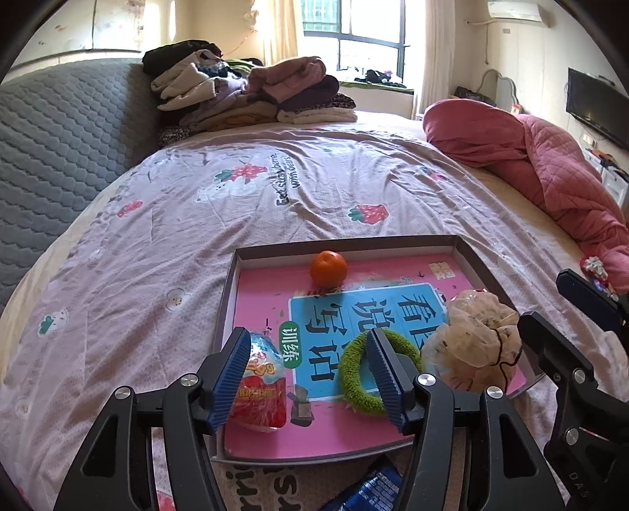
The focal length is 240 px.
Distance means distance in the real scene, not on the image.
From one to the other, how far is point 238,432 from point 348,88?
2.941m

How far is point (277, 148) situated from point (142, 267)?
480mm

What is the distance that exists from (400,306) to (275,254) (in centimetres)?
15.5

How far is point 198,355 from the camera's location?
204 millimetres

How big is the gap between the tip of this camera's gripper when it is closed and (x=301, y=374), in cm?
8.5

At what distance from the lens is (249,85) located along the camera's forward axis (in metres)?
0.923

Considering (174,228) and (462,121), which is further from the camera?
(462,121)

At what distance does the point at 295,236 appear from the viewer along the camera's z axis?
0.340 metres

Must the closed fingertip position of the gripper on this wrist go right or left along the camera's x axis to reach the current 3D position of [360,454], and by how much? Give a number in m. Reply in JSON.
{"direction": "right", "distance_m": 0.032}

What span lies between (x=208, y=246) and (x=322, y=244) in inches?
6.09

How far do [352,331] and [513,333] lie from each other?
0.478 ft

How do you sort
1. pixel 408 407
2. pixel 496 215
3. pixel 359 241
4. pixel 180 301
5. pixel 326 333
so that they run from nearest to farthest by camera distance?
pixel 408 407
pixel 326 333
pixel 180 301
pixel 359 241
pixel 496 215

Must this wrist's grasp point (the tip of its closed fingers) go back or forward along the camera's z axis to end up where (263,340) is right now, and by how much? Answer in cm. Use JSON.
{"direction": "forward", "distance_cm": 4.3}

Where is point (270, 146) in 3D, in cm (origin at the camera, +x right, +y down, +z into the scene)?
(-11.5, -35.3, 62.6)

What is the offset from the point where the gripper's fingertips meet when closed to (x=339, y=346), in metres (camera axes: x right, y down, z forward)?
(0.026, 0.035, 0.083)

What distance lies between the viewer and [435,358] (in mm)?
151

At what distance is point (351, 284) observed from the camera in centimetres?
27.1

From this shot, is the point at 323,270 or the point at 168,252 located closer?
the point at 323,270

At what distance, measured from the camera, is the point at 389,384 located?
0.080m

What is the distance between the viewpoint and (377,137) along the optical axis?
0.678m

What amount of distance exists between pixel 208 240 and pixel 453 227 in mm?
394

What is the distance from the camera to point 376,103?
7.354 ft

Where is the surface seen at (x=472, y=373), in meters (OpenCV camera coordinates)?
(0.119, 0.076, 0.138)

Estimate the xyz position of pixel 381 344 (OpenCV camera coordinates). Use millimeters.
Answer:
(32, 33, 102)

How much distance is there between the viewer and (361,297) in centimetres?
25.6

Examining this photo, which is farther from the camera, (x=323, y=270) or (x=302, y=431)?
(x=323, y=270)

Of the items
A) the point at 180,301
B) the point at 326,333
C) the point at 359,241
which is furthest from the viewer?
the point at 359,241
